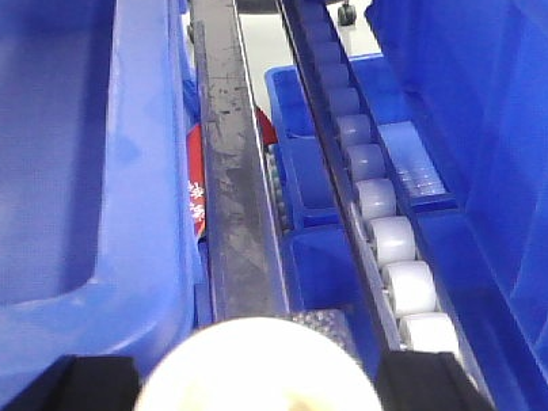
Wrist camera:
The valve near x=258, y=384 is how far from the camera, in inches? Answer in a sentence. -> The z-distance from the camera to the valve near x=258, y=384 is 3.8 in.
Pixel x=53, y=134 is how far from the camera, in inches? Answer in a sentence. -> The z-distance from the camera to pixel x=53, y=134 is 17.5 in.
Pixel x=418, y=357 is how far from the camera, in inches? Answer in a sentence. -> The z-distance from the camera to pixel x=418, y=357 is 4.0 in.
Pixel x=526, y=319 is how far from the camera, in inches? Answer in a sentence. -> The z-distance from the camera to pixel x=526, y=319 is 12.6 in.
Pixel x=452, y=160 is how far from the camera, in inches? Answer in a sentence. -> The z-distance from the camera to pixel x=452, y=160 is 15.7 in.
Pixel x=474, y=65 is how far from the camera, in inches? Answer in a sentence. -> The z-distance from the camera to pixel x=474, y=65 is 13.7 in.
